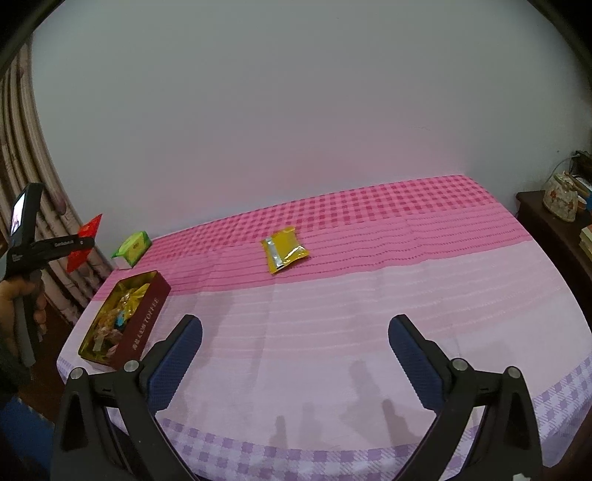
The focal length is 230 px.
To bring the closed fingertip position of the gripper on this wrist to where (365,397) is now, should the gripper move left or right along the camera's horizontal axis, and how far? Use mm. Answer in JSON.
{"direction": "right", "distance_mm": 70}

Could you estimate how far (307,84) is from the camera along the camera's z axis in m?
0.407

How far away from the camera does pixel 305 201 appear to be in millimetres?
568

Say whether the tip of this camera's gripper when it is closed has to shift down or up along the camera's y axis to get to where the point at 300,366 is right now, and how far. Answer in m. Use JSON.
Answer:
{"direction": "down", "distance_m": 0.097}

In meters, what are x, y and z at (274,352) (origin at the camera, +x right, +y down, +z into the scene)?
(-0.025, 0.126, 0.264)

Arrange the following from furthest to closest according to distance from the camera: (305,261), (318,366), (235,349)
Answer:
(305,261)
(235,349)
(318,366)

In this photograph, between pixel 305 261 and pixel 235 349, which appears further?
pixel 305 261

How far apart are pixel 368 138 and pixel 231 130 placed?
1.085 feet

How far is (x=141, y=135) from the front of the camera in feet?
1.638

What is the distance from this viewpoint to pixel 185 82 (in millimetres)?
407

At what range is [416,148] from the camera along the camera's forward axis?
458 millimetres

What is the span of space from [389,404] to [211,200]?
635 millimetres

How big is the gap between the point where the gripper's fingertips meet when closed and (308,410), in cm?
14.4

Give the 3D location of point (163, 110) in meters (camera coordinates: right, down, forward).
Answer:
(-0.355, -0.382, 0.453)

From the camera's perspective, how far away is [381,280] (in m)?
0.303

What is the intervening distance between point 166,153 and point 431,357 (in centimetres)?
70.5

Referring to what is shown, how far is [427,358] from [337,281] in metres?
0.263

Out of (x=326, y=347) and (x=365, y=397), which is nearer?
(x=365, y=397)

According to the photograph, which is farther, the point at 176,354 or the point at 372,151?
the point at 372,151

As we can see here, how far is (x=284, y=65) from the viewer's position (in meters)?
0.381

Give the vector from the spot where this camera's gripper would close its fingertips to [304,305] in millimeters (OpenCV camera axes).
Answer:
(12, 38, 183)

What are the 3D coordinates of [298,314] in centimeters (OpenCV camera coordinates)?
(0.4, 8.6, 30.2)

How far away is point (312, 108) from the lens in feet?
1.453

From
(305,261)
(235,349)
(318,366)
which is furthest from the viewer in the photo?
(305,261)

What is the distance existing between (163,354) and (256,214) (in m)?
0.549

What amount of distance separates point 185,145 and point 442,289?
2.143ft

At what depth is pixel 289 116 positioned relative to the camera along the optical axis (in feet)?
1.507
